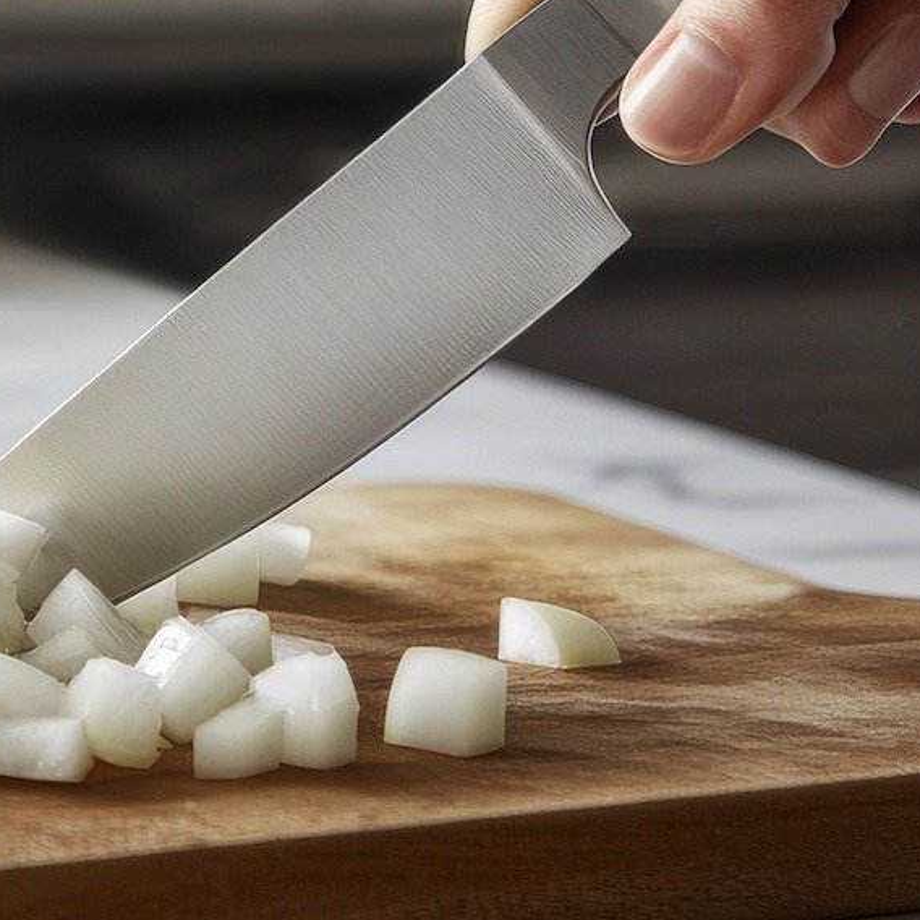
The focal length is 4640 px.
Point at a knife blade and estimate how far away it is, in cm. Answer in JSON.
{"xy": [363, 282], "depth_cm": 84.2}
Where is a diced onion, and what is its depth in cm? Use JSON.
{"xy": [446, 703], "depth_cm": 78.7}
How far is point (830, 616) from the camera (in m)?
0.876
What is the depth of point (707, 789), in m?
0.769
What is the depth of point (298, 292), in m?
0.844
